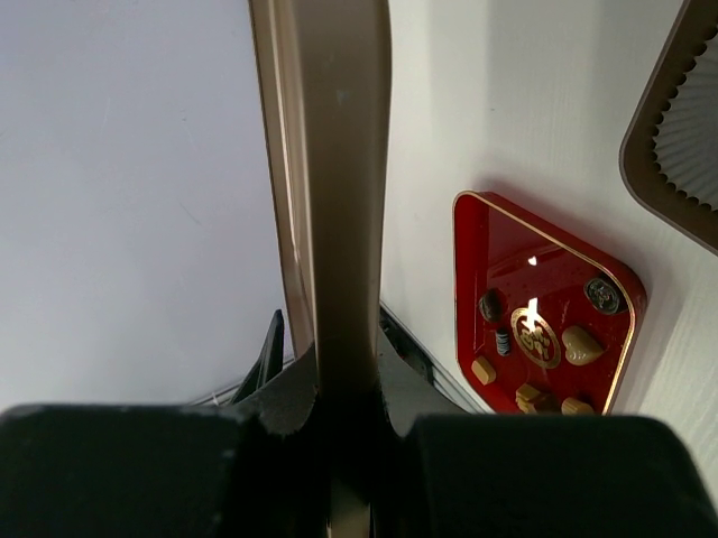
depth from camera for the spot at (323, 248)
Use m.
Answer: Estimated at 0.069 m.
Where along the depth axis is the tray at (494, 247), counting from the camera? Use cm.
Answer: 36.3 cm.
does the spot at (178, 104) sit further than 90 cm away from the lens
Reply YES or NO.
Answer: NO
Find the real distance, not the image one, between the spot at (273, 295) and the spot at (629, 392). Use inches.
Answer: That's roughly 29.7 in.
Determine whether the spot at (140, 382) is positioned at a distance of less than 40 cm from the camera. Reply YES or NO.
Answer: NO
